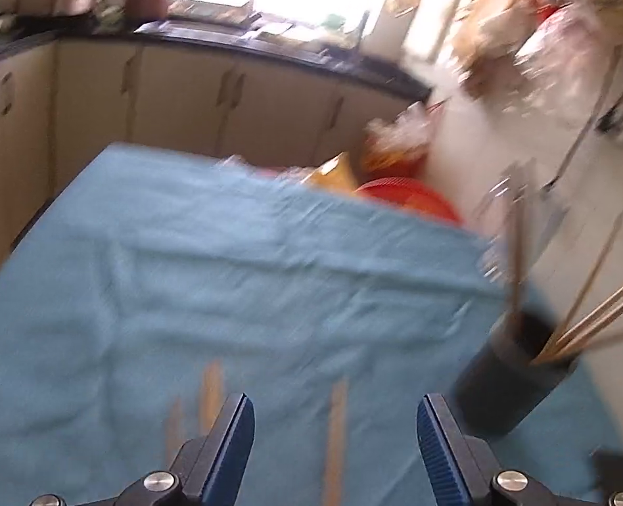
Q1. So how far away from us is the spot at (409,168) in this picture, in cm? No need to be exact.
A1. 135

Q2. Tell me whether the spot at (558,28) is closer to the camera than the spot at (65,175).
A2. Yes.

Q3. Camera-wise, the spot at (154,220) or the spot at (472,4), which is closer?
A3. spot at (154,220)

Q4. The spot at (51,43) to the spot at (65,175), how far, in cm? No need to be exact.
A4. 58

